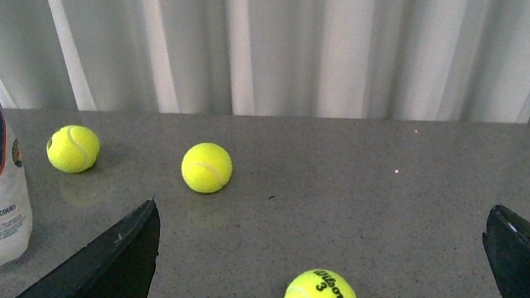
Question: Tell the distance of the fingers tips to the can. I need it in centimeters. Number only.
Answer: 37.7

